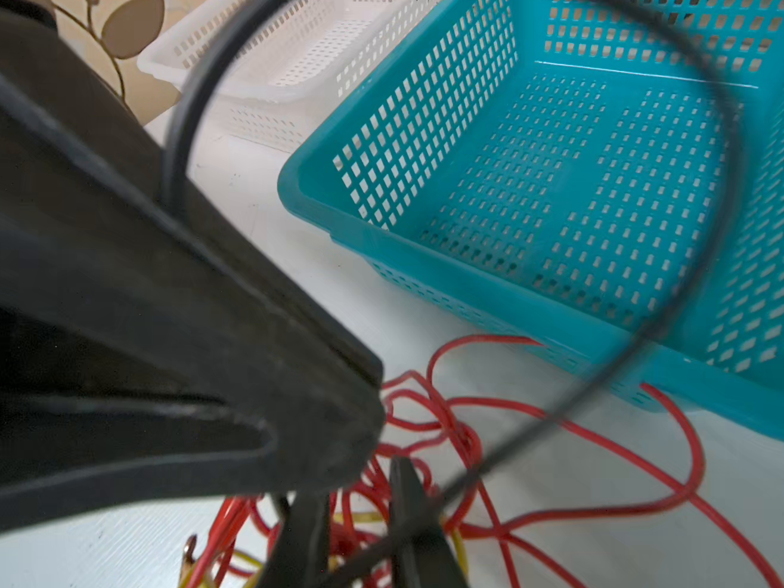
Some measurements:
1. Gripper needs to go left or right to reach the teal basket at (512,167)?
From what I can see, right.
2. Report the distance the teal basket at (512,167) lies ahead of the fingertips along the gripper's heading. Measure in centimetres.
That'd be 26.9 centimetres.
